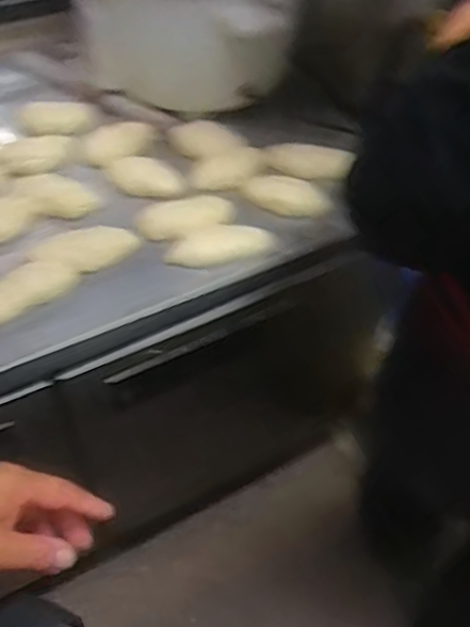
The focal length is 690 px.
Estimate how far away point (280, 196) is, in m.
0.942
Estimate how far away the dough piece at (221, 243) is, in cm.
90.5
